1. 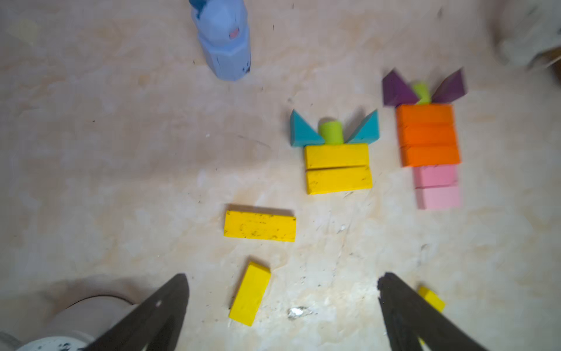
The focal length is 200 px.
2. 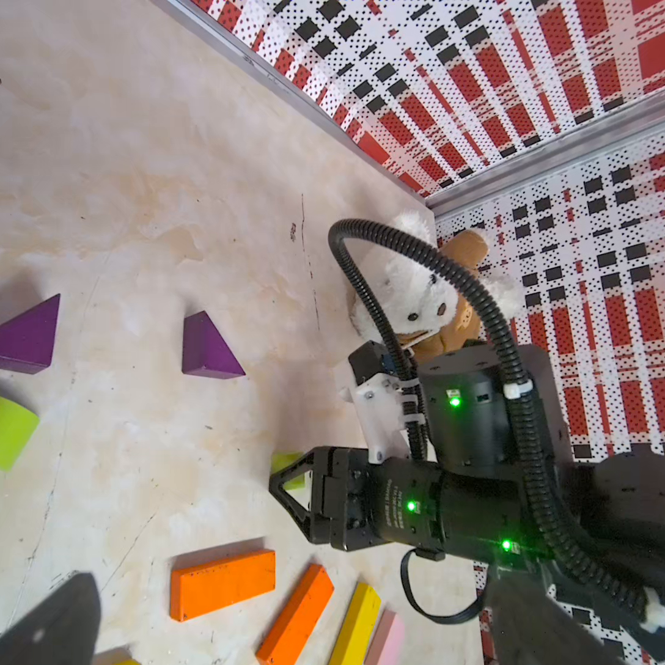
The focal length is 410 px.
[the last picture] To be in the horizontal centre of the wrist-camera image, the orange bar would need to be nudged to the right.
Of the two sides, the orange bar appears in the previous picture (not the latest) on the right.
